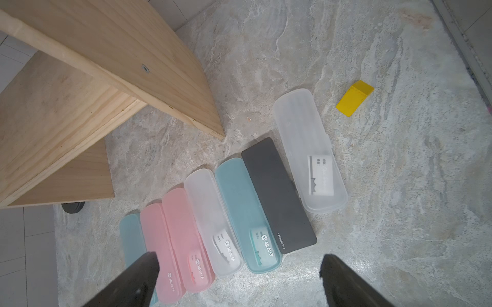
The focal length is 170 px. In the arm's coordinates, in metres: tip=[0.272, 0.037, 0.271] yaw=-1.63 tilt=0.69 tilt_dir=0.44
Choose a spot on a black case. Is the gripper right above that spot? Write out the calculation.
Black case: pixel (287, 219)
Spot straight below the gripper: (287, 209)
Error right in the image ≈ 0.000 m
Error up in the image ≈ -0.016 m
Image right, in the arm's axes = (cos(yaw), sin(yaw)) = (cos(-1.63), sin(-1.63)) = (-0.059, -0.998)
Image up, in the arm's axes = (-sin(yaw), cos(yaw)) = (0.998, -0.059)
Move = error right * image right + error up * image up = 0.000 * (-0.059, -0.998) + (-0.016) * (0.998, -0.059) = (-0.016, 0.001) m
Target = tip + move = (0.272, 0.037) + (-0.016, 0.001) = (0.256, 0.038) m
Length of the move = sqrt((-0.016)^2 + 0.001^2) = 0.016 m
Lined up (within 0.02 m)? 0.016 < 0.02, so yes
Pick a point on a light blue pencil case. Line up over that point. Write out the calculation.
Light blue pencil case: pixel (262, 256)
Spot straight below the gripper: (287, 209)
Error right in the image ≈ -0.052 m
Error up in the image ≈ -0.087 m
Image right, in the arm's axes = (cos(yaw), sin(yaw)) = (cos(-1.63), sin(-1.63)) = (-0.059, -0.998)
Image up, in the arm's axes = (-sin(yaw), cos(yaw)) = (0.998, -0.059)
Move = error right * image right + error up * image up = -0.052 * (-0.059, -0.998) + (-0.087) * (0.998, -0.059) = (-0.084, 0.057) m
Target = tip + move = (0.272, 0.037) + (-0.084, 0.057) = (0.188, 0.094) m
Length of the move = sqrt((-0.084)^2 + 0.057^2) = 0.102 m
Lined up to begin with (within 0.02 m)? 0.102 >= 0.02, so no
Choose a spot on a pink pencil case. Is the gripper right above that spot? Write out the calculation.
Pink pencil case: pixel (192, 258)
Spot straight below the gripper: (287, 209)
Error right in the image ≈ -0.222 m
Error up in the image ≈ -0.118 m
Image right, in the arm's axes = (cos(yaw), sin(yaw)) = (cos(-1.63), sin(-1.63)) = (-0.059, -0.998)
Image up, in the arm's axes = (-sin(yaw), cos(yaw)) = (0.998, -0.059)
Move = error right * image right + error up * image up = -0.222 * (-0.059, -0.998) + (-0.118) * (0.998, -0.059) = (-0.105, 0.229) m
Target = tip + move = (0.272, 0.037) + (-0.105, 0.229) = (0.167, 0.266) m
Length of the move = sqrt((-0.105)^2 + 0.229^2) = 0.252 m
Lined up (within 0.02 m)? 0.252 >= 0.02, so no
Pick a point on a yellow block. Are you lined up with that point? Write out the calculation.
Yellow block: pixel (359, 91)
Spot straight below the gripper: (287, 209)
Error right in the image ≈ 0.122 m
Error up in the image ≈ 0.186 m
Image right, in the arm's axes = (cos(yaw), sin(yaw)) = (cos(-1.63), sin(-1.63)) = (-0.059, -0.998)
Image up, in the arm's axes = (-sin(yaw), cos(yaw)) = (0.998, -0.059)
Move = error right * image right + error up * image up = 0.122 * (-0.059, -0.998) + 0.186 * (0.998, -0.059) = (0.178, -0.133) m
Target = tip + move = (0.272, 0.037) + (0.178, -0.133) = (0.450, -0.096) m
Length of the move = sqrt(0.178^2 + (-0.133)^2) = 0.222 m
Lined up (within 0.02 m)? 0.222 >= 0.02, so no
